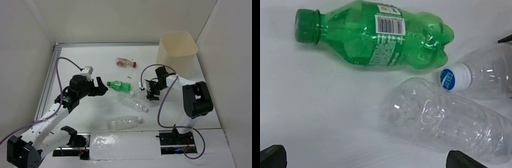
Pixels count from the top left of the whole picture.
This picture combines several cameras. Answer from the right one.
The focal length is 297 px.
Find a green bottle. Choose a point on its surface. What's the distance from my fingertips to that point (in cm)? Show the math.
Where the fingertips would meet: pixel (364, 153), depth ≈ 14.9 cm
Green bottle: pixel (373, 35), depth ≈ 26.8 cm
Forward = object depth - fingertip depth = 26.8 - 14.9 = 11.9 cm
Right of the fingertips ≈ 0.3 cm
Down from the fingertips ≈ -9.3 cm
Straight-line distance = sqrt(forward^2 + right^2 + down^2) = sqrt(11.9^2 + 0.3^2 + (-9.3)^2) = 15.1 cm
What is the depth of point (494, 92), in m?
0.381
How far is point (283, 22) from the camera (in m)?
0.290
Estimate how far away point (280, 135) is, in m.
0.281
